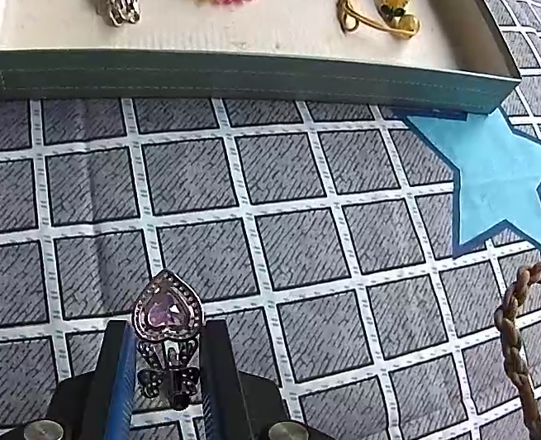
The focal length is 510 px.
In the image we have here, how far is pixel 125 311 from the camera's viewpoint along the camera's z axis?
18.9 centimetres

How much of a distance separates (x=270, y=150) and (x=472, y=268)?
11.8cm

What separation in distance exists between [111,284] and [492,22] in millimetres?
266

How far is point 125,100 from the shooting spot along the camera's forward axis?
22.5cm

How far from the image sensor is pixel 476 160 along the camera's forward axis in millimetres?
274

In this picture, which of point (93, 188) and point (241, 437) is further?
point (93, 188)

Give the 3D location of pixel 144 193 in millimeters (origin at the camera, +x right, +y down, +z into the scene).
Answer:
(-53, -11, 210)

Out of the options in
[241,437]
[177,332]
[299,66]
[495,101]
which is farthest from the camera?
[495,101]

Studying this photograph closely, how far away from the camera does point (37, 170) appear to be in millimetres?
199

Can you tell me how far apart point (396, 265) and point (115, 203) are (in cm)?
12.9

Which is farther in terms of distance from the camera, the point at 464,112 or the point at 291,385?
the point at 464,112

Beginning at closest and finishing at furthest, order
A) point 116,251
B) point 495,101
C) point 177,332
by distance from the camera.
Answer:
point 177,332 → point 116,251 → point 495,101

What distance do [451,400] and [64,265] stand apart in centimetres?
18.1

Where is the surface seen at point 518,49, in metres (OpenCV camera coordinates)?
(0.189, -0.121, 0.333)

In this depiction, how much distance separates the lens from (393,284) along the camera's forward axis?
0.750 ft

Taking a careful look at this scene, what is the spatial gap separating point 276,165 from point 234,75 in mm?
45

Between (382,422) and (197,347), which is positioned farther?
(382,422)

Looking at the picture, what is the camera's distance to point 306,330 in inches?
8.20

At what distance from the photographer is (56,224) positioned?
0.19 metres

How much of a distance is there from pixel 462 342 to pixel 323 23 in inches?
7.26

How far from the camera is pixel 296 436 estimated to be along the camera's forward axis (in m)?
0.08

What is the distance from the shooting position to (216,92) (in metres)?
0.23

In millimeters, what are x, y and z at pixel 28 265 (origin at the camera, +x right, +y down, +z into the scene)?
(-94, 18, 184)
